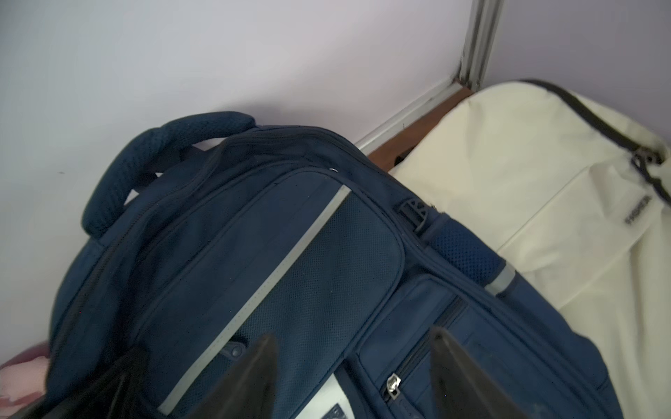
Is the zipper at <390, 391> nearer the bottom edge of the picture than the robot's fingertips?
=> Yes.
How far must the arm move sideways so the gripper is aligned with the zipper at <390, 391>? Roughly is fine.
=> Around 5 centimeters to the right.
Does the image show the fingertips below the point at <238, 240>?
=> Yes.
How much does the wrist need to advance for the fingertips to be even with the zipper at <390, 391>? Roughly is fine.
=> Looks like 6 centimeters.
